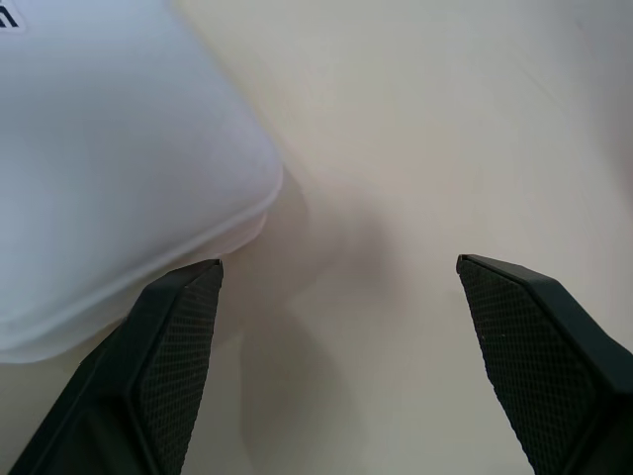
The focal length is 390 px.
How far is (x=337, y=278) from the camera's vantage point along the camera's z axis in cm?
12.2

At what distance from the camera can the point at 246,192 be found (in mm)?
100

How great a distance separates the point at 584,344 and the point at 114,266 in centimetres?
8.5

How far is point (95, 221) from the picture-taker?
81 mm

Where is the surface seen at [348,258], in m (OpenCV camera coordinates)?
(0.012, 0.007, 0.126)

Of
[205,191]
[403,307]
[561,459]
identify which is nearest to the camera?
[561,459]

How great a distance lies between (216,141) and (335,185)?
50 millimetres

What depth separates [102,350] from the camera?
0.200ft

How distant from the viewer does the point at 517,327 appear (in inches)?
2.91

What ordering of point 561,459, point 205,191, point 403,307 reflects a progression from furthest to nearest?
point 403,307 → point 205,191 → point 561,459

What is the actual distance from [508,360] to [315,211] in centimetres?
7.2

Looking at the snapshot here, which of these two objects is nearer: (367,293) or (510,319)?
(510,319)

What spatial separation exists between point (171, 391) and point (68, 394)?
0.01 meters

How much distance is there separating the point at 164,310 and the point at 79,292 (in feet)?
0.08

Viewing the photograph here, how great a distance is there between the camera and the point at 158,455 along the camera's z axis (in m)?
0.06

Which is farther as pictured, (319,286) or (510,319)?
(319,286)

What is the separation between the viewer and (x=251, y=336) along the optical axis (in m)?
0.10

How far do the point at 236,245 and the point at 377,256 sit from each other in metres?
0.05

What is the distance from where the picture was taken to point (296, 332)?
0.11 m

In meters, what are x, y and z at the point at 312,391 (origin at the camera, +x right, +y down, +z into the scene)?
(0.000, 0.041, 0.105)

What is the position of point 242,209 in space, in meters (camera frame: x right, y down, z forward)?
(-0.018, -0.007, 0.100)

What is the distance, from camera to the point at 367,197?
0.457 ft

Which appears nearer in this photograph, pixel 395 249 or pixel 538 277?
pixel 538 277
